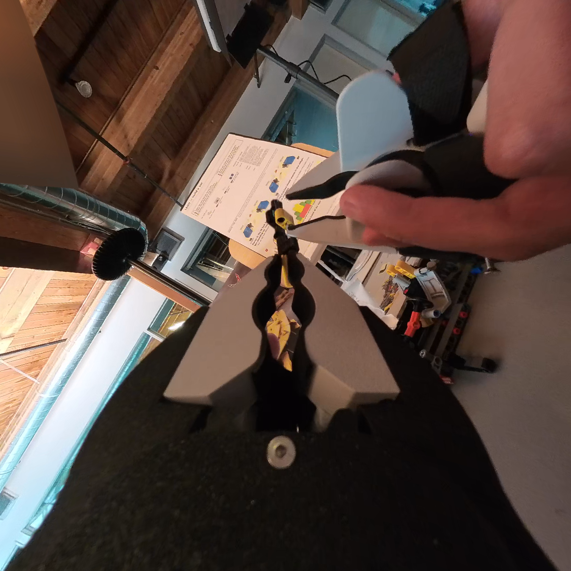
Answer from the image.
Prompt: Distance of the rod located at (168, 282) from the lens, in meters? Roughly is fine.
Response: About 1.66 meters.

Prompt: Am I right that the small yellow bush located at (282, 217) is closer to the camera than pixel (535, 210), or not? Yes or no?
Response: No.

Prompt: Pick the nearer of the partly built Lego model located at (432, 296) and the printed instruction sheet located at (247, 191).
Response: The partly built Lego model.

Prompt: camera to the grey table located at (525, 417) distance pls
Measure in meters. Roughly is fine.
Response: About 0.13 meters.

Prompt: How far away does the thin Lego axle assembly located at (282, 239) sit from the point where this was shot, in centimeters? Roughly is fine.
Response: About 15 centimeters.

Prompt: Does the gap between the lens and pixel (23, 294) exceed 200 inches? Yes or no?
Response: No.

